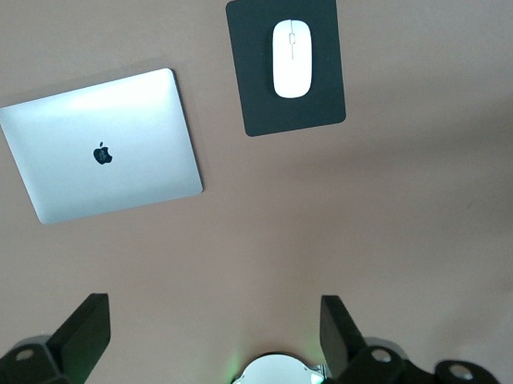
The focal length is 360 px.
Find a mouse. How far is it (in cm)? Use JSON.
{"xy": [293, 42], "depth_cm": 53.0}
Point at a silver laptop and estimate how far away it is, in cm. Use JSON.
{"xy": [101, 148], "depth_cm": 60.0}
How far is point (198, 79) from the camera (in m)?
0.573
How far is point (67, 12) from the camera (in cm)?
55.0
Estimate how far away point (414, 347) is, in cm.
70.6
